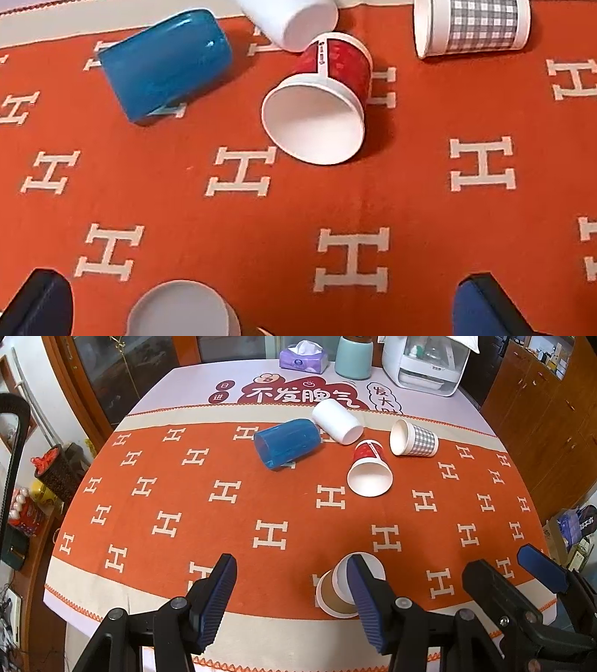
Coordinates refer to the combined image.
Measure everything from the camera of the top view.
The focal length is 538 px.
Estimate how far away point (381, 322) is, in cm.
30.4
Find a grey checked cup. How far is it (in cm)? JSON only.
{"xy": [470, 15], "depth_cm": 38.2}
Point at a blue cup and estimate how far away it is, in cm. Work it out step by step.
Position in the image: (166, 62)
Endpoints: (112, 90), (226, 37)
Apparent size = sqrt((226 - 112)**2 + (90 - 37)**2) = 126 px
Actual size ~ 10.4 cm
Distance from the camera = focal length * actual size / apparent size = 538 * 10.4 / 126 = 44.4 cm
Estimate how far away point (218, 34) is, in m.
0.44
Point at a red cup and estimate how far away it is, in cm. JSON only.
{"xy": [321, 99], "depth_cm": 35.8}
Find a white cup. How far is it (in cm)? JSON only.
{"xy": [284, 0], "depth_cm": 44.4}
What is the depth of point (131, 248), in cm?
37.8
